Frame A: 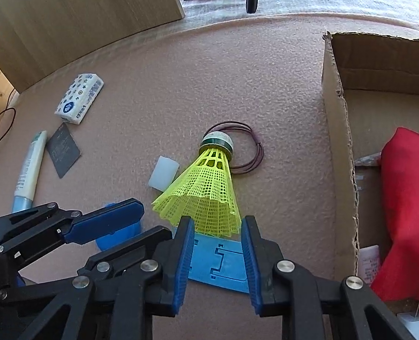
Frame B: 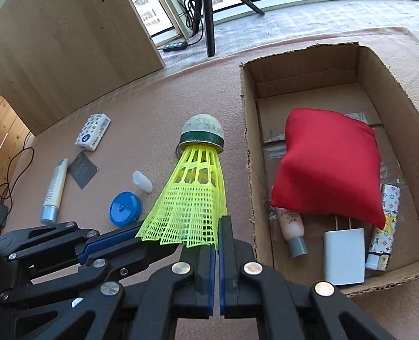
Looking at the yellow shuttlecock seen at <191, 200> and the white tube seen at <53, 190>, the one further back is the white tube.
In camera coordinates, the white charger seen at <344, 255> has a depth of six inches.
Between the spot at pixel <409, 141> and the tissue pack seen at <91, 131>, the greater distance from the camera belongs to the tissue pack seen at <91, 131>.
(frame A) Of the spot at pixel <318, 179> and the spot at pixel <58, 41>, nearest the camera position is the spot at pixel <318, 179>.
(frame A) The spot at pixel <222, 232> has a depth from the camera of six inches.
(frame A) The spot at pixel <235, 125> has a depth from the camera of eight inches.
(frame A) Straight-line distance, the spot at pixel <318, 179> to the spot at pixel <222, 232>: three inches.
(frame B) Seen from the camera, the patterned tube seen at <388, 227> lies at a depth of six inches.
